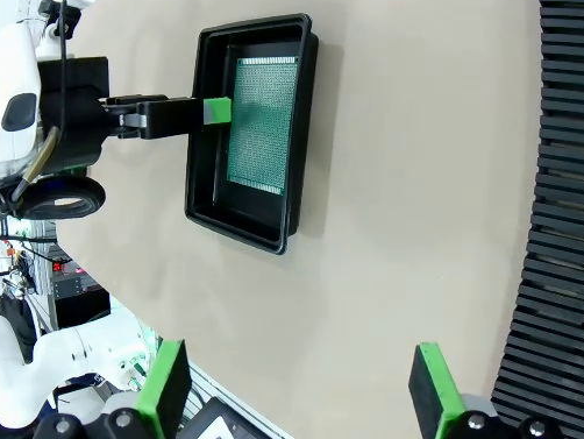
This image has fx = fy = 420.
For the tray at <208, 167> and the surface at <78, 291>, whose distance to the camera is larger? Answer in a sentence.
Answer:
The surface at <78, 291> is the farther one.
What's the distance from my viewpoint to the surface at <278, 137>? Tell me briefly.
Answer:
Roughly 35.7 cm.
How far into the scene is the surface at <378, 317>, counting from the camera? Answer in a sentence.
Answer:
The surface at <378, 317> sits about 30.8 cm away.
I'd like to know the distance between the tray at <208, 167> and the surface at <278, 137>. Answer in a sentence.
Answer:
The distance is about 9.0 cm.
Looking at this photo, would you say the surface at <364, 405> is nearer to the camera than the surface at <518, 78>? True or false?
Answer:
False.
